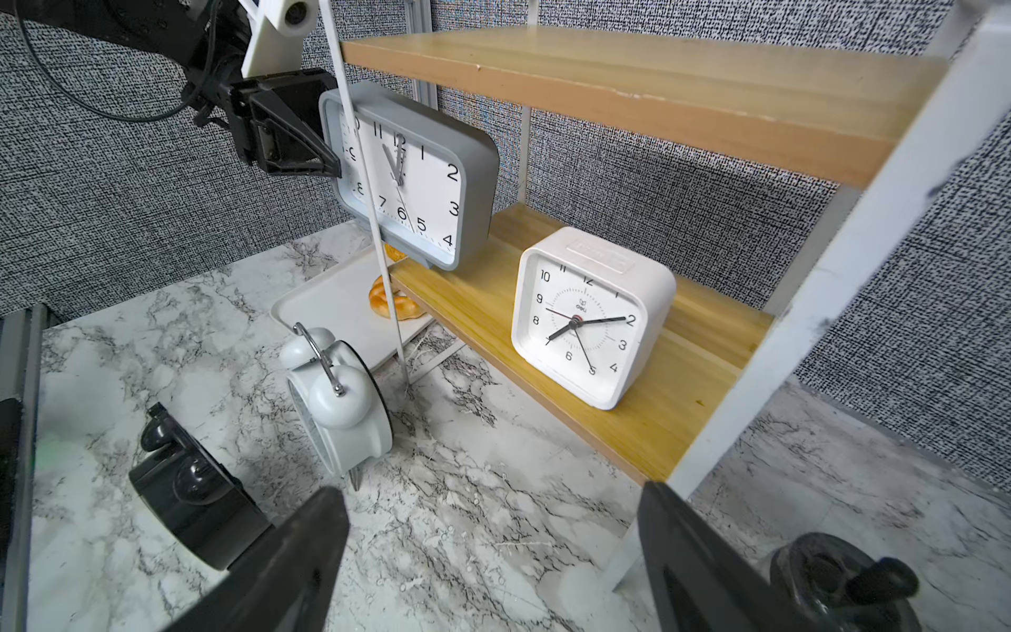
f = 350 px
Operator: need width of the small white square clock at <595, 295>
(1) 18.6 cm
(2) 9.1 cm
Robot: (2)
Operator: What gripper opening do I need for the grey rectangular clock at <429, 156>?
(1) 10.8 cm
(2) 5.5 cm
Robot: (1)
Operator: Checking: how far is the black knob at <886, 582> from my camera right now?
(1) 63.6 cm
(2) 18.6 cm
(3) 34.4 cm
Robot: (2)
